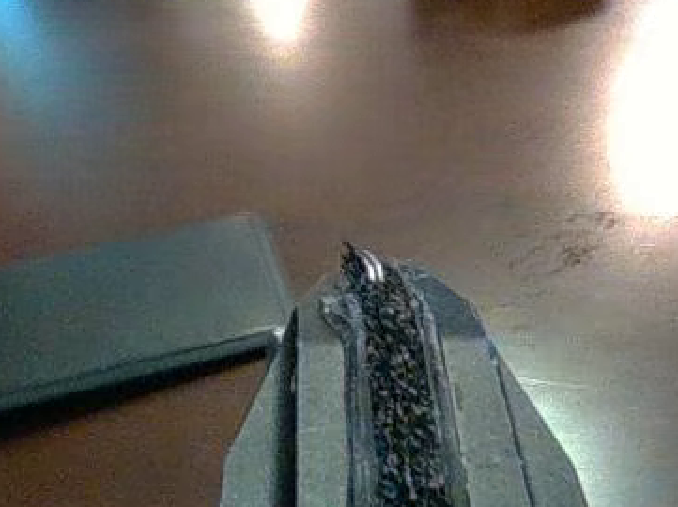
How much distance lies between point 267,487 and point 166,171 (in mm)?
277

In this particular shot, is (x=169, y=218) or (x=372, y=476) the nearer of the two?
(x=372, y=476)

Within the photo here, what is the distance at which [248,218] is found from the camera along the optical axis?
0.963 ft

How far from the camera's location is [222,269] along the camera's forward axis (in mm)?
271

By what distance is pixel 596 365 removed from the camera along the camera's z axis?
0.758 feet

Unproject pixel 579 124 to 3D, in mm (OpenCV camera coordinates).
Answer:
(100, -54, 323)

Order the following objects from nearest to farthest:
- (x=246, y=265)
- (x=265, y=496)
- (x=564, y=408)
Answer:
(x=265, y=496)
(x=564, y=408)
(x=246, y=265)

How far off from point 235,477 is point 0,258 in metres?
0.259

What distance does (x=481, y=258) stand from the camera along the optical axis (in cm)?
26.9

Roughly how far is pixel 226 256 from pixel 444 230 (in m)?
0.080

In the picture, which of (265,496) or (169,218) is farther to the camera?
(169,218)

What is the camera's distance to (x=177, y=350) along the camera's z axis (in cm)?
24.2

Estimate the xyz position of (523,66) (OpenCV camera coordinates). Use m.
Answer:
(0.089, -0.091, 0.369)

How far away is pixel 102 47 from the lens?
44.9 cm

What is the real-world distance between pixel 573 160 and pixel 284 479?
0.258 m

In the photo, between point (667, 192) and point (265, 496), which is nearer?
point (265, 496)

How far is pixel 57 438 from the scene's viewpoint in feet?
0.756

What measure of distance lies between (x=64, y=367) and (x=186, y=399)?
41 millimetres

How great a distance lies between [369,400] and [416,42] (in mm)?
351

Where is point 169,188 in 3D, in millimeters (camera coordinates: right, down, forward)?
(-73, -28, 323)

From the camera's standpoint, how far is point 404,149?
12.81 inches

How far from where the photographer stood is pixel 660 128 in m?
0.315

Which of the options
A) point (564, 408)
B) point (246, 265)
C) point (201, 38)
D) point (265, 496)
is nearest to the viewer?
point (265, 496)
